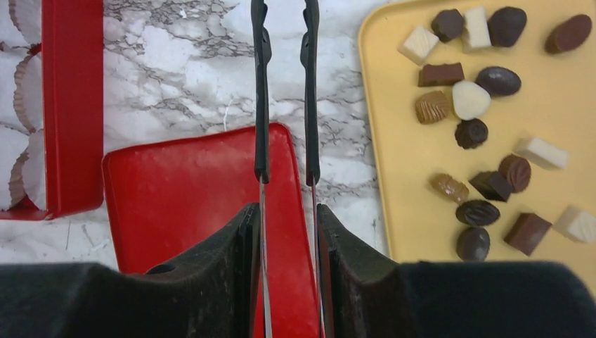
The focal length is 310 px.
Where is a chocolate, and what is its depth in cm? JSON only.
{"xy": [530, 228], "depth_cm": 27.2}
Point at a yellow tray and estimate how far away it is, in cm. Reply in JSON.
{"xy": [549, 112], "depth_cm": 28.0}
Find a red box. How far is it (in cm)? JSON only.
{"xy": [71, 17], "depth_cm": 27.6}
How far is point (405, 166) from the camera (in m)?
0.295
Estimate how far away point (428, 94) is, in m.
0.279
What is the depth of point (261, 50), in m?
0.152
